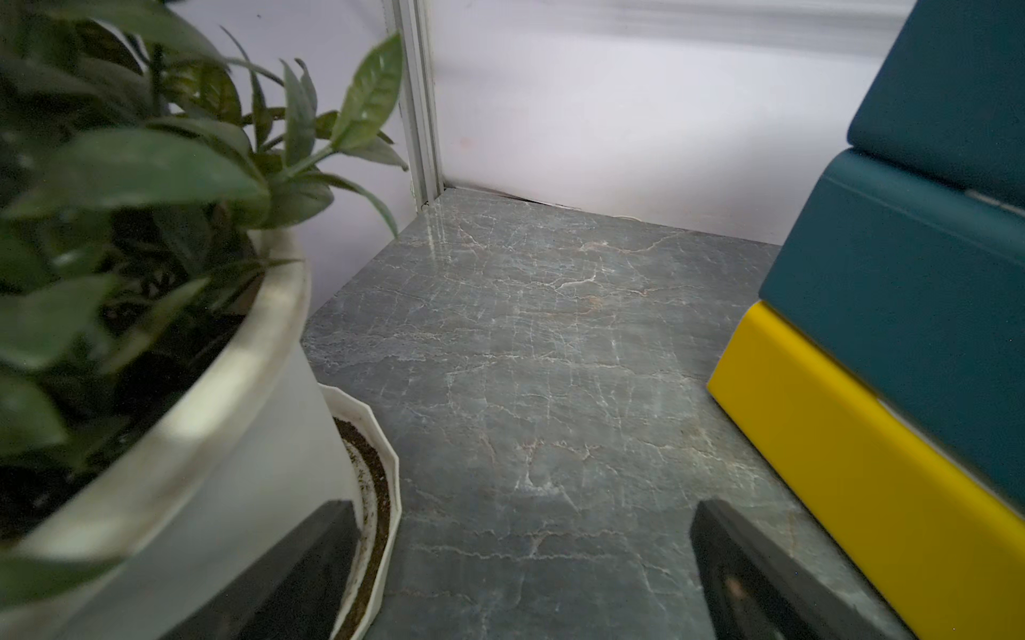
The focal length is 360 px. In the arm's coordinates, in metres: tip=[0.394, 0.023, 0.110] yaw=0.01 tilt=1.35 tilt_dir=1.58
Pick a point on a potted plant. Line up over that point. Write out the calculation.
Potted plant: pixel (155, 188)
Spot straight below the gripper: (511, 621)
Offset right in the picture ≈ -0.045 m
Offset up in the picture ≈ 0.000 m
Picture right, in the arm's axes = (cos(yaw), sin(yaw)) = (cos(0.01), sin(0.01)) = (1.000, 0.010)
Picture up, in the arm's axes = (-sin(yaw), cos(yaw)) = (-0.010, 1.000)
Move = offset right * picture right + offset up * picture up = -0.045 * (1.000, 0.010) + 0.000 * (-0.010, 1.000) = (-0.045, 0.000) m
Goal = tip + move = (0.394, 0.023) + (-0.045, 0.000) = (0.349, 0.023) m
Length of the move = sqrt((-0.045)^2 + 0.000^2) = 0.045 m
Lined up already (within 0.02 m)? 0.045 >= 0.02, so no
